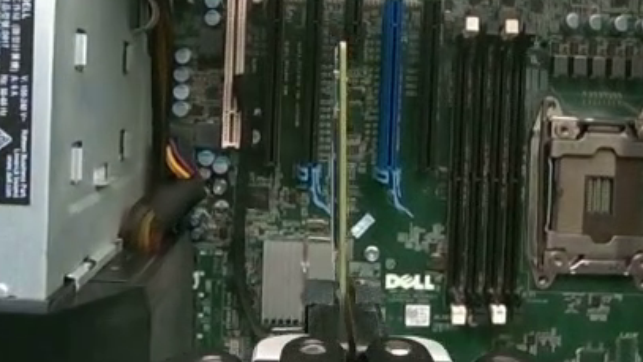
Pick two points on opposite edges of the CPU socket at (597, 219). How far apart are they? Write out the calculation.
True span ≈ 8.3 cm
Endpoints: (596, 275), (600, 119)
Apparent span = √((600 − 596)² + (275 − 119)²) = 156 px
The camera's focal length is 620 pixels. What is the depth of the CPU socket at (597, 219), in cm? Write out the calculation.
Distance = focal length × true span / apparent span = 620 × 8.3 / 156 = 33.0 cm
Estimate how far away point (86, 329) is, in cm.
19.5
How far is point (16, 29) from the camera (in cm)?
18.3
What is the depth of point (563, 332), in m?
0.334
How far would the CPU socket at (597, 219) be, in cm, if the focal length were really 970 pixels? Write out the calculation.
Distance = focal length × true span / apparent span = 970 × 8.3 / 156 = 51.6 cm
